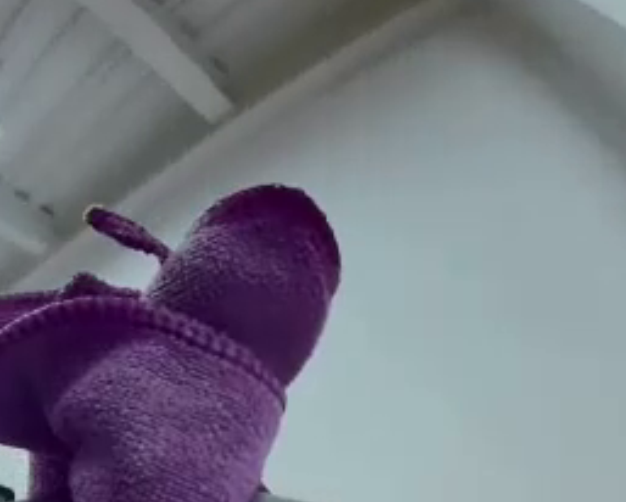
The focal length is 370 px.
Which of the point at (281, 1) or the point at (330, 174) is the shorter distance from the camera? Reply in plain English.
The point at (330, 174) is nearer.
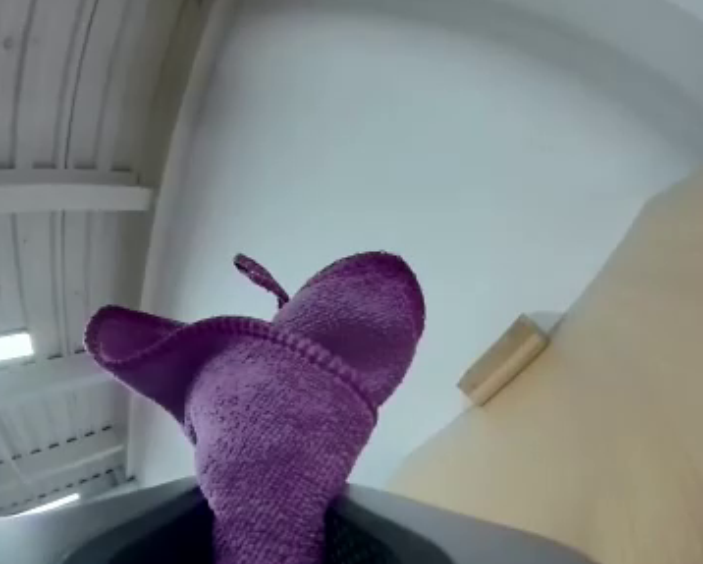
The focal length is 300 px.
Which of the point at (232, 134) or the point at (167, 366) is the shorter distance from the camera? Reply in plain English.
The point at (167, 366) is nearer.
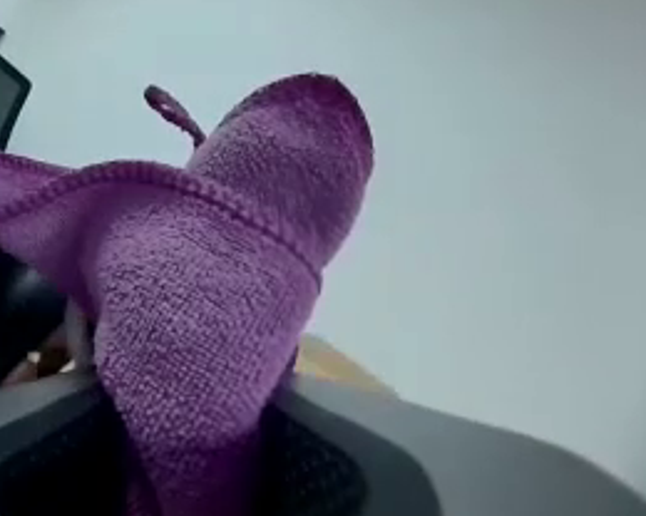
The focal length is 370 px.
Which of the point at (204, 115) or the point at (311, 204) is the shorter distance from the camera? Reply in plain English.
The point at (311, 204) is nearer.
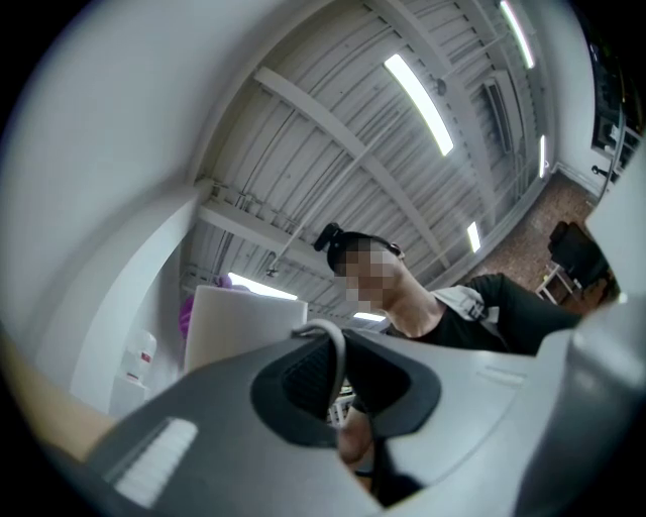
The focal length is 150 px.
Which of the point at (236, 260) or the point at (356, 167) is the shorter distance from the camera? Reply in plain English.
The point at (356, 167) is nearer.
